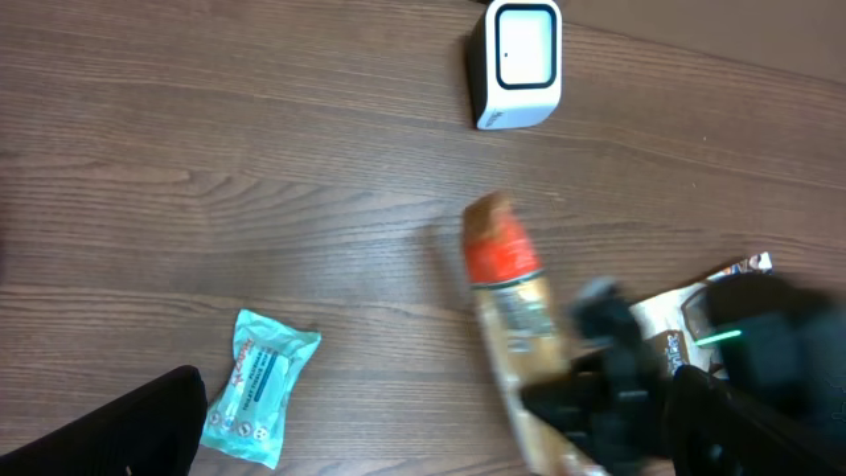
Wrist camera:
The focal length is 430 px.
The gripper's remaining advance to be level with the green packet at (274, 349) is 253 mm.
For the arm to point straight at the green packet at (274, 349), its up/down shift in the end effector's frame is 205 mm down.
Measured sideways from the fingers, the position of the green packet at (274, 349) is 146 mm to the left.
